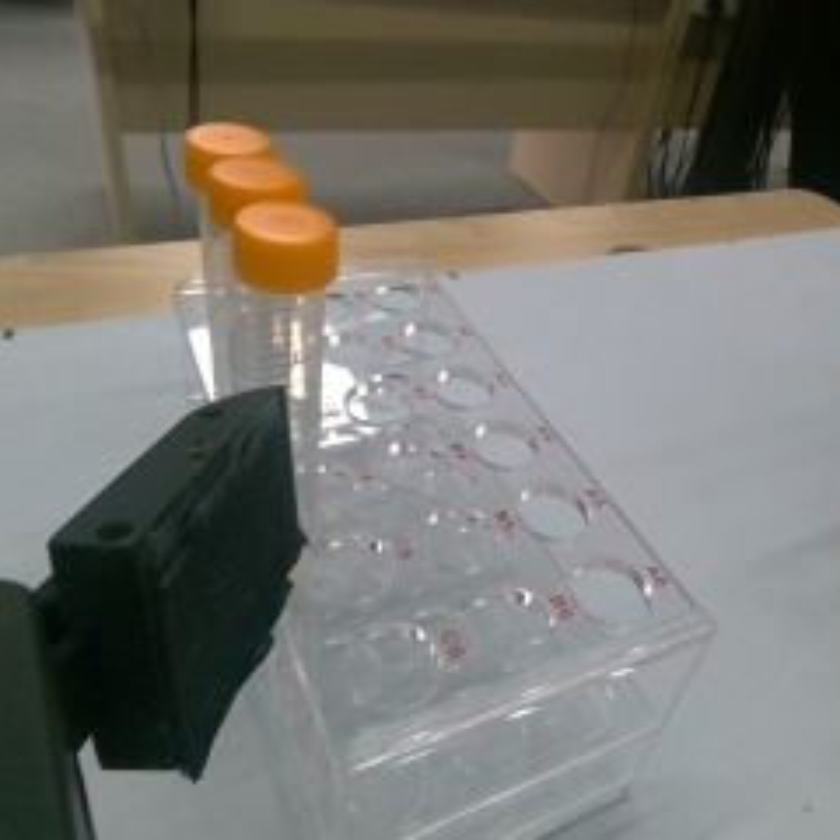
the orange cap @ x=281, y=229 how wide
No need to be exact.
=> 0.02 m
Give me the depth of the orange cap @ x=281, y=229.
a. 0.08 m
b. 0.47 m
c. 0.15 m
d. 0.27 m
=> c
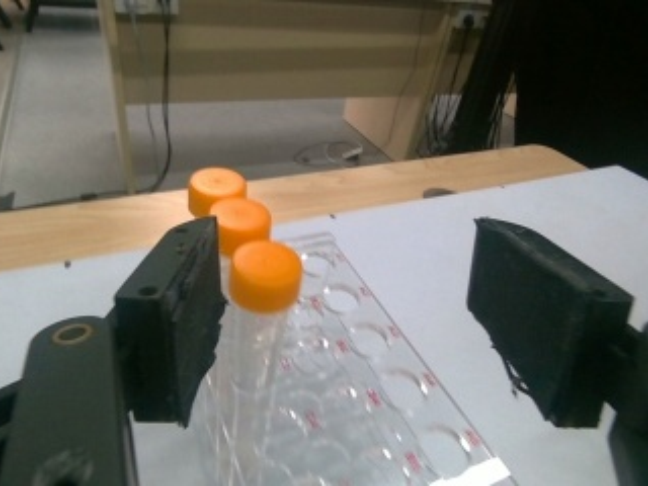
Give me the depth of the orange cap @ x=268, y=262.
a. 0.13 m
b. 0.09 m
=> a
